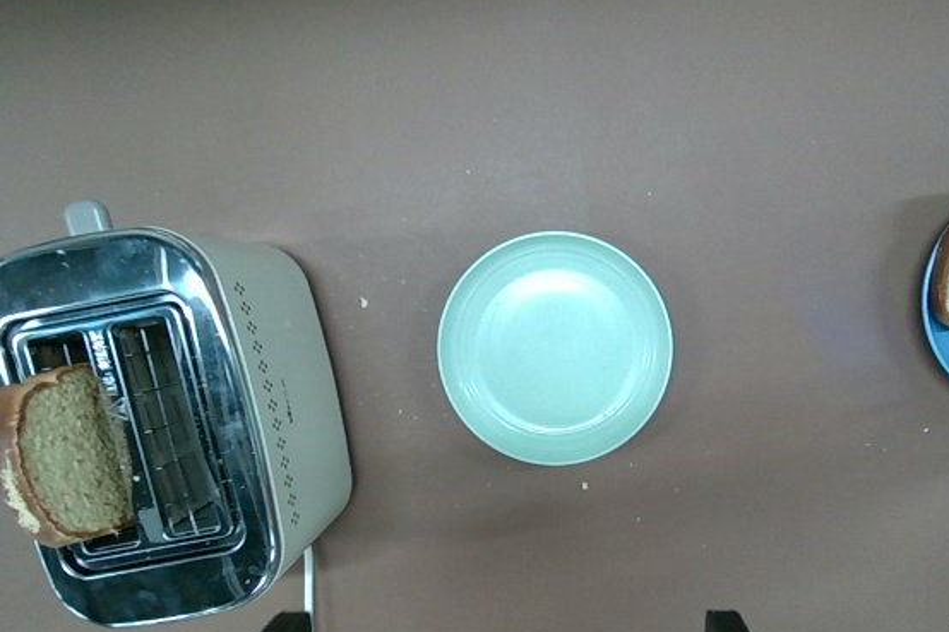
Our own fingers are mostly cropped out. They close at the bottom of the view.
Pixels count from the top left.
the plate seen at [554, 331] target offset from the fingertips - right by 10mm; up by 62mm; forward by 421mm
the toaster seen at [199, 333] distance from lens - 400mm
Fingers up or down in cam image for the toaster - up
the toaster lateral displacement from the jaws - left by 205mm
